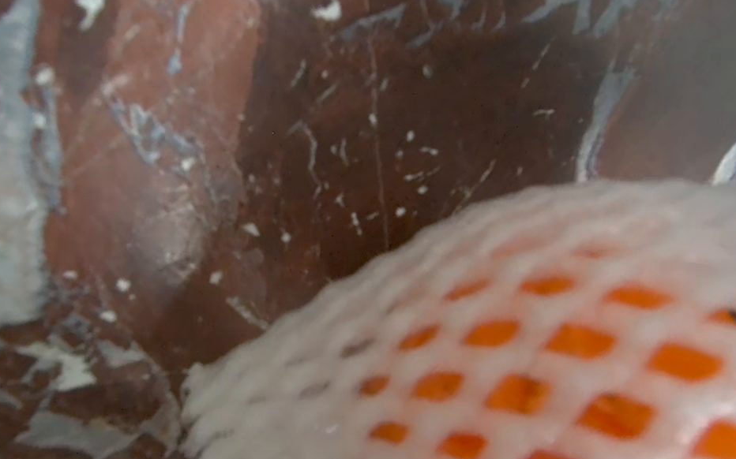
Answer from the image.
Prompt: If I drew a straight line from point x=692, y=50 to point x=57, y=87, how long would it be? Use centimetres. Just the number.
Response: 13.8

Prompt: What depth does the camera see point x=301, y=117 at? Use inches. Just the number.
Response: 3.3

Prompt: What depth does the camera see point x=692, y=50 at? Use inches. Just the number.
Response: 5.4

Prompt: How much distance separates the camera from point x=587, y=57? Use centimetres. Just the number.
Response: 11.7

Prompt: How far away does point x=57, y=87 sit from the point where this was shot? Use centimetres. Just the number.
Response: 6.3

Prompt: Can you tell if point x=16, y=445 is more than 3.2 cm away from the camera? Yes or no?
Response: yes

